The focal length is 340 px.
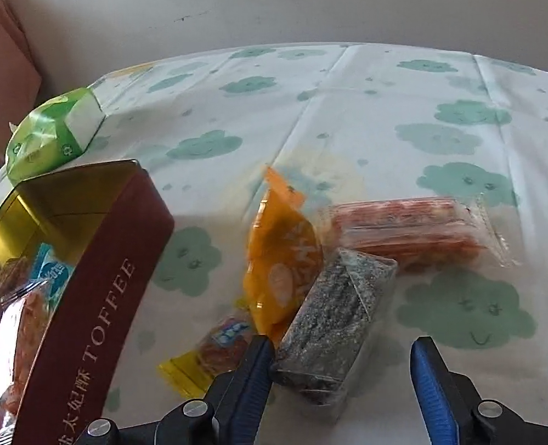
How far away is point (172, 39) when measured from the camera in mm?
1237

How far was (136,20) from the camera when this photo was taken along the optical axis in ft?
4.02

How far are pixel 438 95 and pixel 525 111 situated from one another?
8.7cm

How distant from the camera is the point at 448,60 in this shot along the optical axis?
0.34 m

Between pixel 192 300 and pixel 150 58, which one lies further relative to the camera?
pixel 150 58

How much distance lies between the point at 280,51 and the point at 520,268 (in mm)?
413

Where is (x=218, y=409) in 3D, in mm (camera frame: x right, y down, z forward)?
(-16, 46, 76)

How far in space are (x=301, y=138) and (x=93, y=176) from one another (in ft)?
0.52

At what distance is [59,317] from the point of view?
127mm

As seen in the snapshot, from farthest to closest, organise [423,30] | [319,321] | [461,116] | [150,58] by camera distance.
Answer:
[150,58]
[423,30]
[461,116]
[319,321]

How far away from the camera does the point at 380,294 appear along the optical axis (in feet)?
0.38

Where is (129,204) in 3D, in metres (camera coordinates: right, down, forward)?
(-0.081, -0.011, 0.178)

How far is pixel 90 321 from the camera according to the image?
145 mm

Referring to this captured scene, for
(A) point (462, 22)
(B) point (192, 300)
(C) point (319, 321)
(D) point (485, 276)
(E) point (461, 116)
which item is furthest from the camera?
(A) point (462, 22)

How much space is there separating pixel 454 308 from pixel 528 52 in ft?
3.43

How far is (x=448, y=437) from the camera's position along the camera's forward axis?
61 millimetres

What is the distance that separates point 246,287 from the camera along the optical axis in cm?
13.5

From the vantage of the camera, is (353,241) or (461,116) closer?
(353,241)

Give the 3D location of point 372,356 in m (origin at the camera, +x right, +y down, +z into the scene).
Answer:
(0.042, 0.058, 0.133)

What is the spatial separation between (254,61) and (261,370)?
0.41 metres

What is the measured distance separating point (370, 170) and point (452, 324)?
0.387 ft

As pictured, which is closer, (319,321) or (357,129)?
(319,321)

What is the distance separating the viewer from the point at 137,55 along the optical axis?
1358 mm
